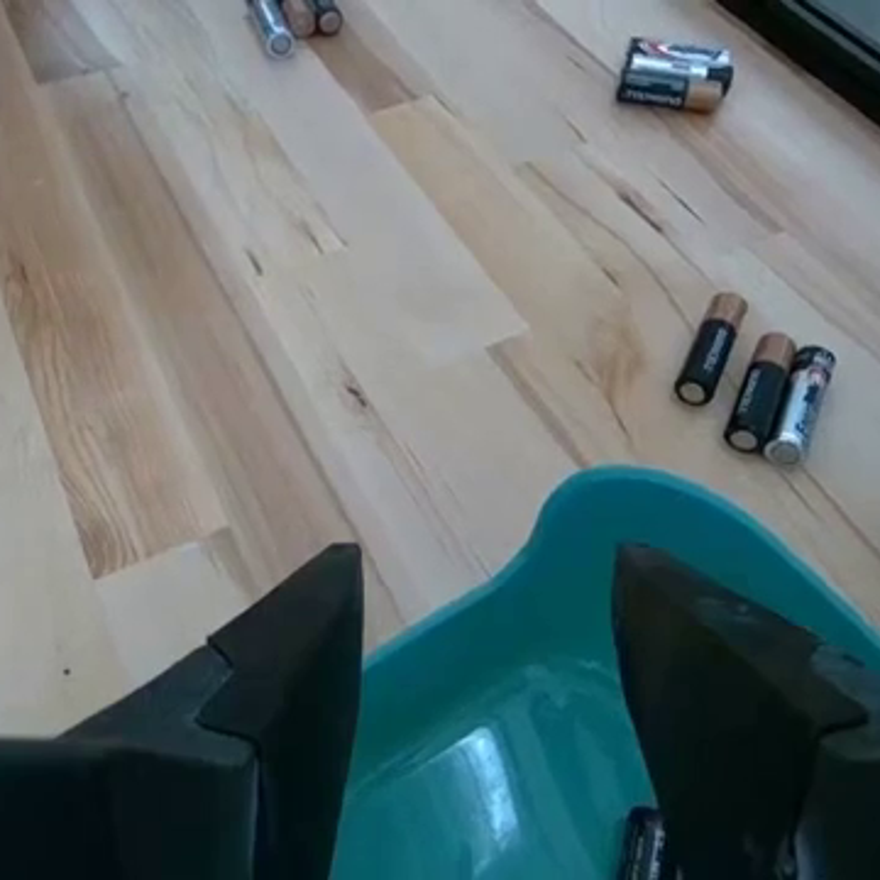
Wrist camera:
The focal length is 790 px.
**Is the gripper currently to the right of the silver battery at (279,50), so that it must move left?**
yes

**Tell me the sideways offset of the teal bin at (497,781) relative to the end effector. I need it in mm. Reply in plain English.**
Roughly 12 mm to the right.

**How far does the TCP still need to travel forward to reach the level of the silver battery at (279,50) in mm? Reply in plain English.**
336 mm forward.

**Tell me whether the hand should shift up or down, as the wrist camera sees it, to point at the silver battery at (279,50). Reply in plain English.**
Up, as the camera sees it.

